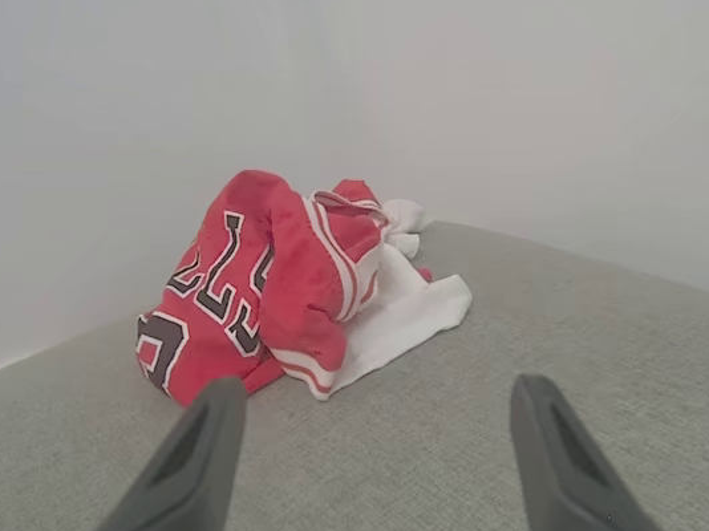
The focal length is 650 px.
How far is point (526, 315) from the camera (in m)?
0.41
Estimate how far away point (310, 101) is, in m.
0.92
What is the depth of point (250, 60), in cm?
96.4
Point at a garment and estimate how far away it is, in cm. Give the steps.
Pixel: (283, 271)
Endpoints: (297, 193), (304, 382)
Size in pixels = √((304 - 297)² + (382 - 193)²) = 189 px
Actual size ≈ 10.9 cm
Depth = focal length · actual size / size in pixels = 650 · 10.9 / 189 = 37.5 cm
